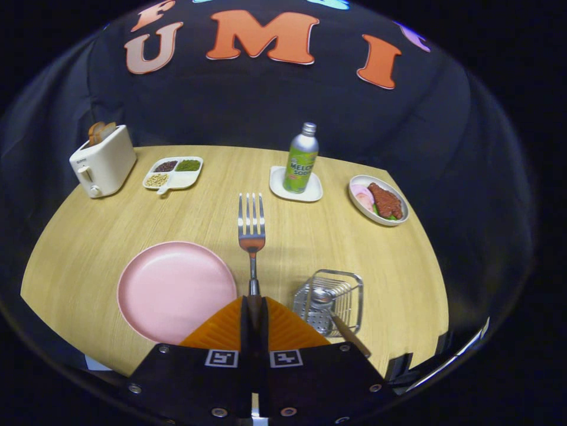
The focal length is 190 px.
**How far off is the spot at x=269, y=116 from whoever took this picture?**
Maybe 620 mm.

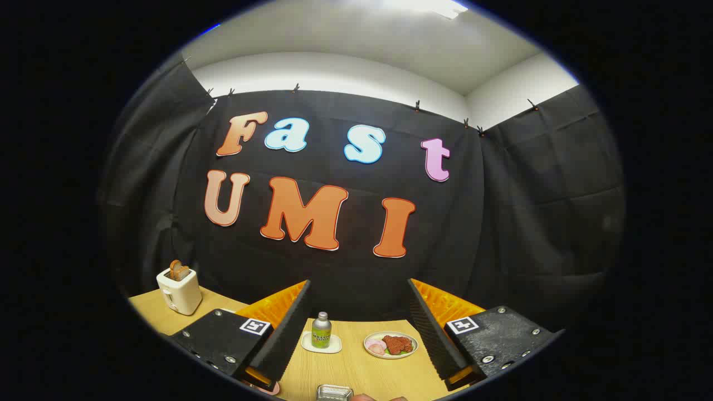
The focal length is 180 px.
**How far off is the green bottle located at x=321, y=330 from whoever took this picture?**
Maybe 412 mm.

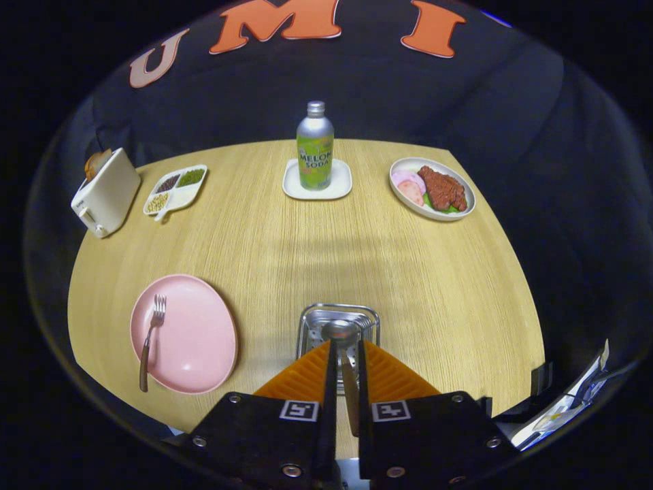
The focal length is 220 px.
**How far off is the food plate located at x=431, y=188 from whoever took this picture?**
Maybe 405 mm.

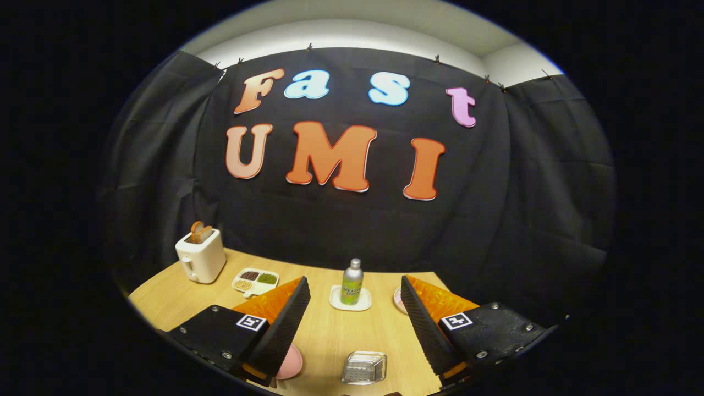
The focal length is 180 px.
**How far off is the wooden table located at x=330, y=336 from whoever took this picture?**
Maybe 350 mm.

